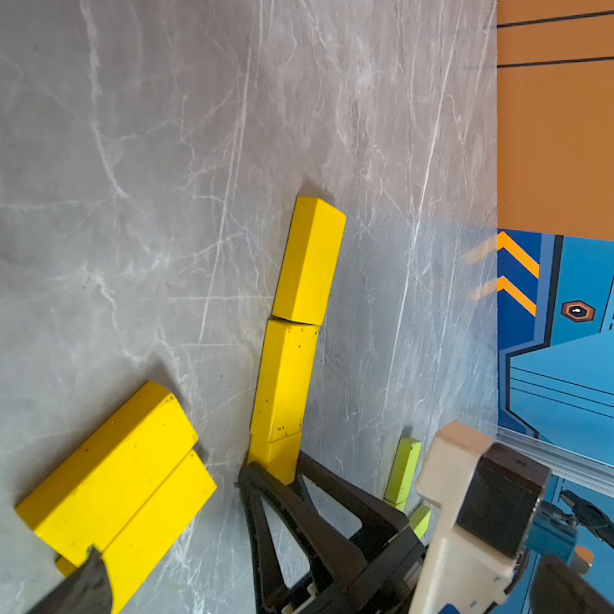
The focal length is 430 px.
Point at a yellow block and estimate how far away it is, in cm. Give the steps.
Pixel: (315, 239)
Edge pixels: (284, 255), (336, 266)
Size in pixels = √((336 - 284)² + (266 - 255)²) = 53 px
Physical size ≈ 3.0 cm
Depth = focal length · physical size / size in pixels = 430 · 3.0 / 53 = 24.3 cm
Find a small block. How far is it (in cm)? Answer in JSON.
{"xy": [152, 531], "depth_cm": 17.6}
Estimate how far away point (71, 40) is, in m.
0.127
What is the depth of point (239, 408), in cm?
22.4
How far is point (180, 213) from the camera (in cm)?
17.0
